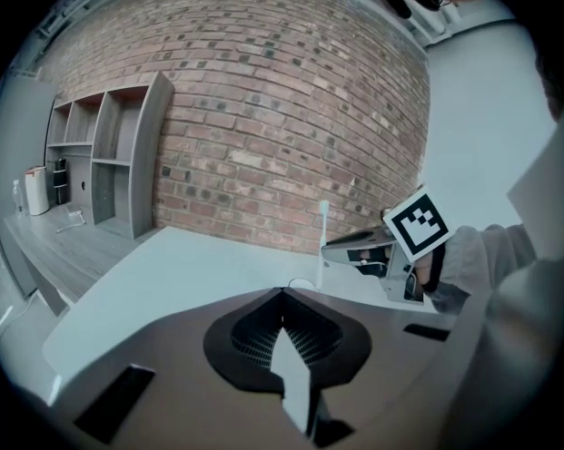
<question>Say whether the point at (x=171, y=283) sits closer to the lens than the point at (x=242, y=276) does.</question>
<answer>Yes</answer>
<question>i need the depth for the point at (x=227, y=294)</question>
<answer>324 mm</answer>
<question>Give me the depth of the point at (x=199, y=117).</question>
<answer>377 mm</answer>
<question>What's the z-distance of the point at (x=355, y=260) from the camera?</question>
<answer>191 mm</answer>
